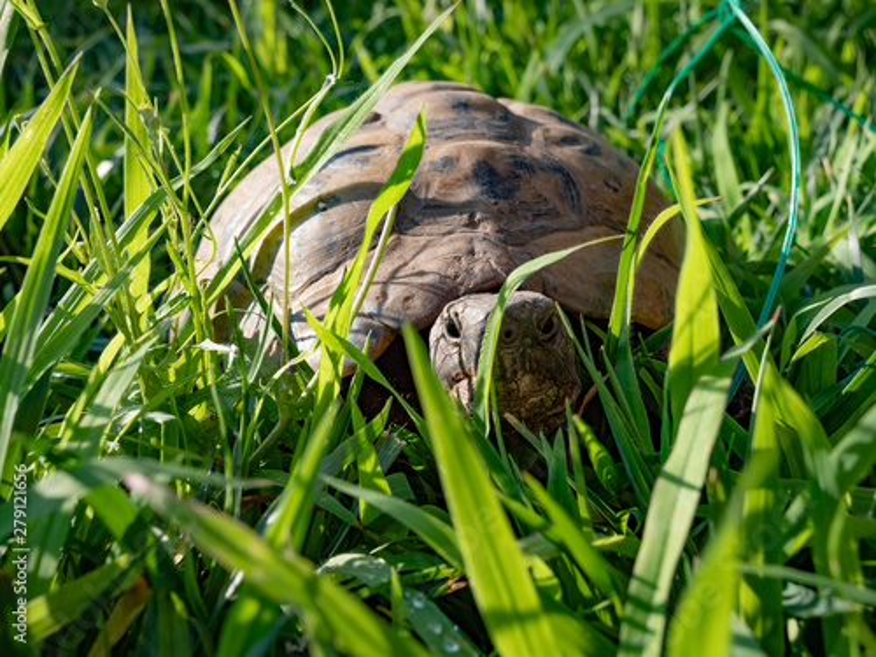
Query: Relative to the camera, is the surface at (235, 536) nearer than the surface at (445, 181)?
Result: Yes
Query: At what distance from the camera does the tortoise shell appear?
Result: 37.4 centimetres
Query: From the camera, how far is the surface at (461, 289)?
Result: 35.5 centimetres
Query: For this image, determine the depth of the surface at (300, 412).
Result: 30.5 centimetres
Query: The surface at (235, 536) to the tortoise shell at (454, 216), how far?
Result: 18.4 centimetres
